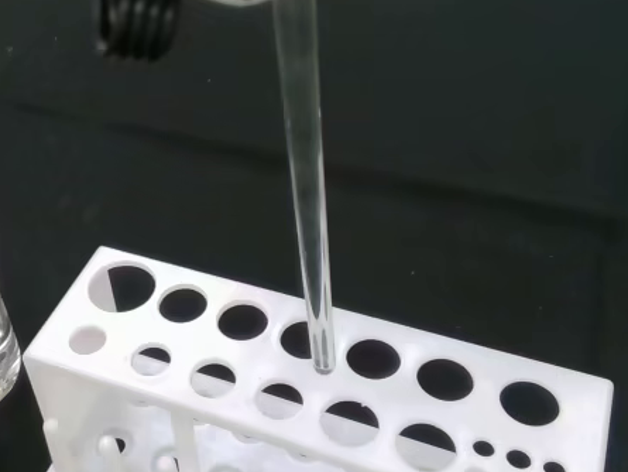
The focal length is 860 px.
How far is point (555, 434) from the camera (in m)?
0.322
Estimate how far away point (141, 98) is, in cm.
65.6
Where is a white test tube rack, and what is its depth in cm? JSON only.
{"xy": [367, 451], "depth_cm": 32.1}
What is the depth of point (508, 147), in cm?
57.8
